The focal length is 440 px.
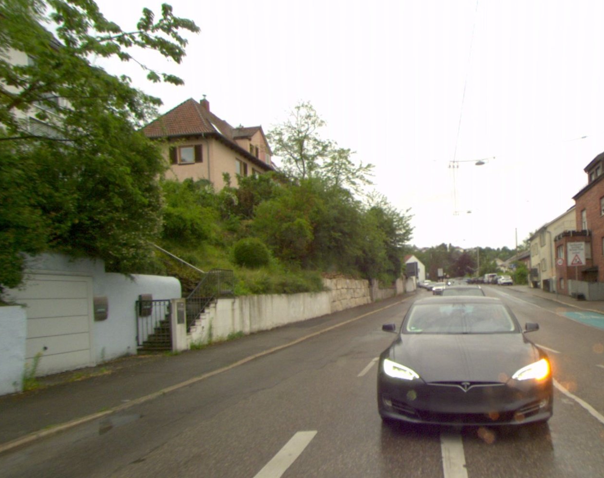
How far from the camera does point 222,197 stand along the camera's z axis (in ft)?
89.7

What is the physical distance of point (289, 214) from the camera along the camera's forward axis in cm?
2342

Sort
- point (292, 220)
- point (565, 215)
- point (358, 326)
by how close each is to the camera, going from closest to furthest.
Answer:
point (358, 326), point (292, 220), point (565, 215)

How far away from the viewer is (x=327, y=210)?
28.0 metres

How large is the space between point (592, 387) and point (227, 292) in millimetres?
12620

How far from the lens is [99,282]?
39.9 feet

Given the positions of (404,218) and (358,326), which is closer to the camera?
(358,326)

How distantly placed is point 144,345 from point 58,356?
2.72 m

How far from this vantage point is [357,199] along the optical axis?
36.4 m

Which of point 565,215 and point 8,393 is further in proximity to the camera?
point 565,215

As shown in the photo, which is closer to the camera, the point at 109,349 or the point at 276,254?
the point at 109,349

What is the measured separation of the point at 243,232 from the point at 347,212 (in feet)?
25.3

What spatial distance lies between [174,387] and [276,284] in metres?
9.99

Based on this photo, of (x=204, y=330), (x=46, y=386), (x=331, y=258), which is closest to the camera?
(x=46, y=386)

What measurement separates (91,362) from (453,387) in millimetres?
9832

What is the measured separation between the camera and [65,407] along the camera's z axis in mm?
7903

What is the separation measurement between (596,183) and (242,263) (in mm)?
26025

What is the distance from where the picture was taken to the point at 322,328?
18.6 metres

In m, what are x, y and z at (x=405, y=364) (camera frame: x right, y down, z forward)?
(1.13, 1.36, 4.54)

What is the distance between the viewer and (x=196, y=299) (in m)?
16.1

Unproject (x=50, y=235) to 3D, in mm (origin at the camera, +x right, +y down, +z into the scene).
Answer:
(-4789, 33, 10293)

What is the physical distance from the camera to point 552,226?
40.3 metres

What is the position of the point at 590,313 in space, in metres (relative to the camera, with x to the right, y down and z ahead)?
(14.43, 3.56, 19.19)
